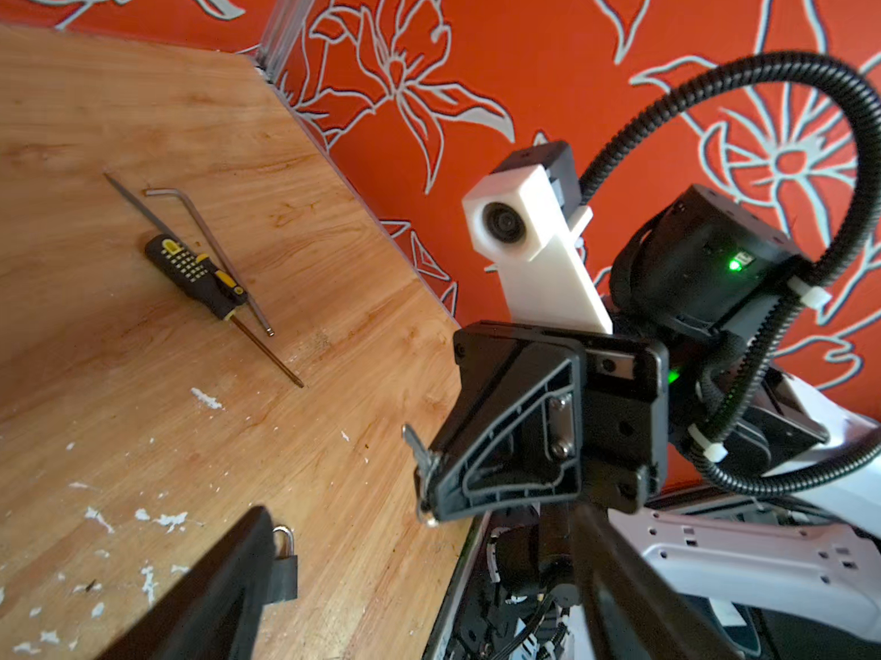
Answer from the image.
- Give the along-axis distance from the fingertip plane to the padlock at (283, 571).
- 123 mm
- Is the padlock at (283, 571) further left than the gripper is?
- Yes
